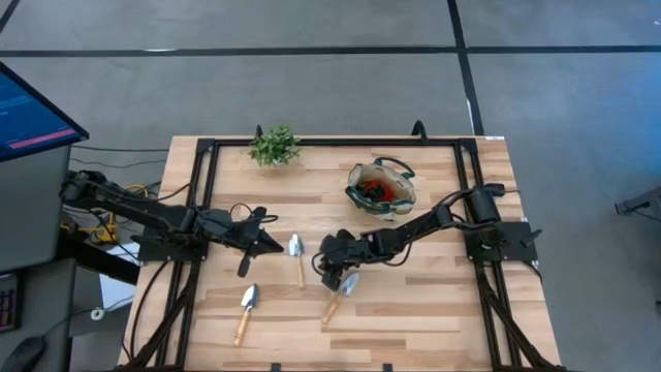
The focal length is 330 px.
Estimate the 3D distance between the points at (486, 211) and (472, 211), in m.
0.030
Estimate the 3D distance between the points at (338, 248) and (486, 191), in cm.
36.6
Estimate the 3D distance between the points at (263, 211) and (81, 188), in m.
0.419
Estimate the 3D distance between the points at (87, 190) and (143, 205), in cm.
13.3
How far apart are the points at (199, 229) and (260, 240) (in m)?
0.158
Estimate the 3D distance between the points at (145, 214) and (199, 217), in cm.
14.3
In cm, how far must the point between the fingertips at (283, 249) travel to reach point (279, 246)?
1.6
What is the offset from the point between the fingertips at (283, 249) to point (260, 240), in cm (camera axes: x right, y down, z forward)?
-5.8, -2.7, -1.1
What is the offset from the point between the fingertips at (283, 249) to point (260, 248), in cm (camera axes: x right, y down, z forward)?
-5.1, -1.2, -4.7
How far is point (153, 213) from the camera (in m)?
0.773
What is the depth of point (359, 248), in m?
0.816
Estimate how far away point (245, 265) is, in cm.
79.1
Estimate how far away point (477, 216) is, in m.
0.687
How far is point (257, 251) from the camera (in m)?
0.822
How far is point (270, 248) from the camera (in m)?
0.853
